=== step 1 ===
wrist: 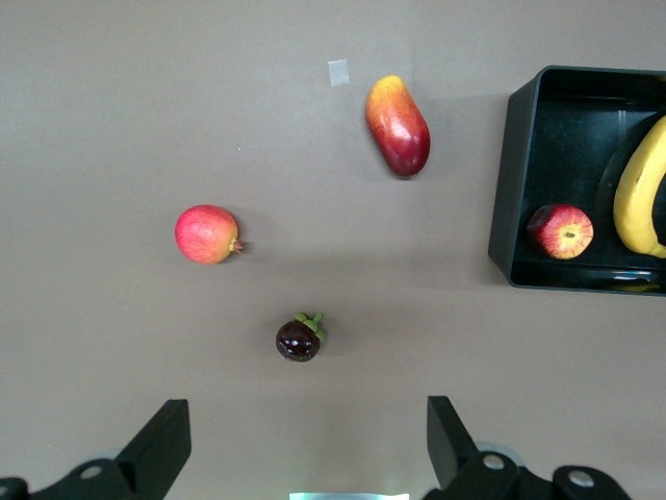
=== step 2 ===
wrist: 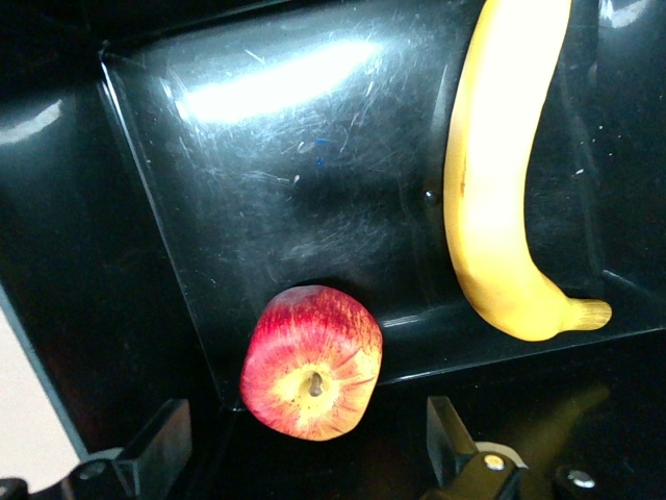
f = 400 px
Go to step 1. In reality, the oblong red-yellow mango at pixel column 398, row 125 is 61 mm wide.
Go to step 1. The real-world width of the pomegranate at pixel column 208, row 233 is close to 78 mm.
